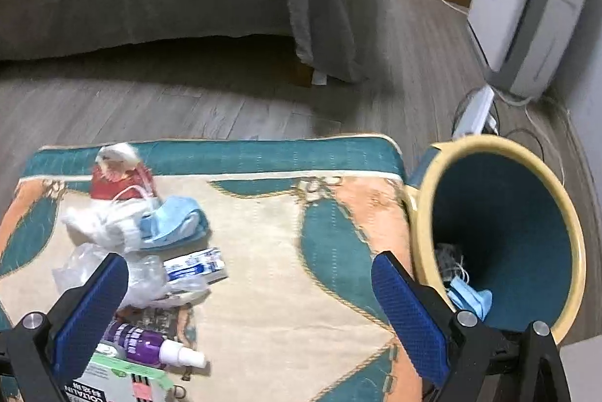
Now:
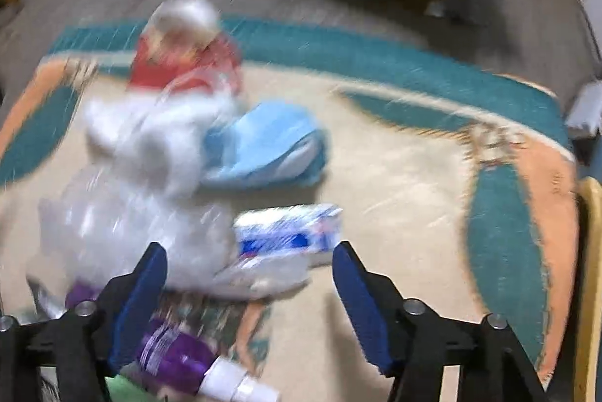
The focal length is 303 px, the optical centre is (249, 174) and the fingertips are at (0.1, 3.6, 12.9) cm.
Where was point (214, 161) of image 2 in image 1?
[147, 234]
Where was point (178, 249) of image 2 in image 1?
[134, 281]
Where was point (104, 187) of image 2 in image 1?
[90, 256]
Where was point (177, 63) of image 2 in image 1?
[119, 180]
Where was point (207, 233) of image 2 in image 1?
[149, 271]
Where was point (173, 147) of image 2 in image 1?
[124, 229]
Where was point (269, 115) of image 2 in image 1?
[172, 205]
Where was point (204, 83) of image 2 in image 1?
[137, 191]
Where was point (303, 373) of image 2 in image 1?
[219, 344]
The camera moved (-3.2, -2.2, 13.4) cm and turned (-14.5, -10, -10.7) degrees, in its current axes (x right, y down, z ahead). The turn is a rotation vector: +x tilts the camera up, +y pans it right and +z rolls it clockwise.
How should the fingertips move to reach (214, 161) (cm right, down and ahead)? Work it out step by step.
In image 1: (147, 234)
Lens distortion: too large to triangulate
Depth by eye: about 14.2 cm
Right of the camera = (x - centre x) * depth / focal length = (214 - 249) * 14.2 / 303 = -1.6 cm
Down from the camera = (y - centre y) * depth / focal length = (161 - 174) * 14.2 / 303 = -0.6 cm
Offset = (right, down, depth) - fingertips = (-1.6, -0.6, 14.2) - (0.1, 3.6, 12.9) = (-1.7, -4.2, 1.3) cm
Would the fingertips close on that exact spot? no
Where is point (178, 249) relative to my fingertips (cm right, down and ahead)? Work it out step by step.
In image 1: (134, 281)
Lens distortion: too large to triangulate
Depth by eye: about 14.0 cm
Right of the camera: about -3.4 cm
Down from the camera: about 3.6 cm
Offset = (right, down, depth) - fingertips = (-3.4, 3.6, 14.0) - (0.1, 3.6, 12.9) = (-3.5, 0.0, 1.1) cm
Would the fingertips close on that exact spot? maybe
